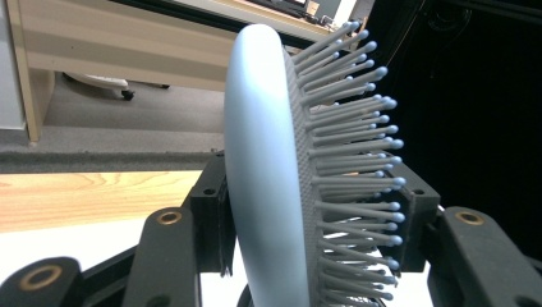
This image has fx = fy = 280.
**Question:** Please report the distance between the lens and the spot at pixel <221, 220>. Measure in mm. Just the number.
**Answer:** 78

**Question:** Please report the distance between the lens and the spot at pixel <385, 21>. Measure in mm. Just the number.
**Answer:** 1166

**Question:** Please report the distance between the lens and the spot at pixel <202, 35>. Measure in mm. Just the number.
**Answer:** 1176

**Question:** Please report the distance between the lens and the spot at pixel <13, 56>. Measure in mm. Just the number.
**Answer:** 949

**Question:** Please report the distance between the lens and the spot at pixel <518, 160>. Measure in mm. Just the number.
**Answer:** 973

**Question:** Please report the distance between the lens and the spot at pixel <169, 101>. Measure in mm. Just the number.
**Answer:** 1792

